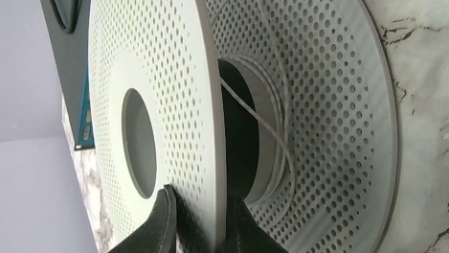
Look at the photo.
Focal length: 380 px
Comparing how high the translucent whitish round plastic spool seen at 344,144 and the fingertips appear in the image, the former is higher.
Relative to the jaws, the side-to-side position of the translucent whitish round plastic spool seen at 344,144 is 5.5 centimeters to the right.
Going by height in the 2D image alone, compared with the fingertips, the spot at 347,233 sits lower.
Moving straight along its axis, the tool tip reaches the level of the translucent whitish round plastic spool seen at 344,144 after 2.3 centimeters.
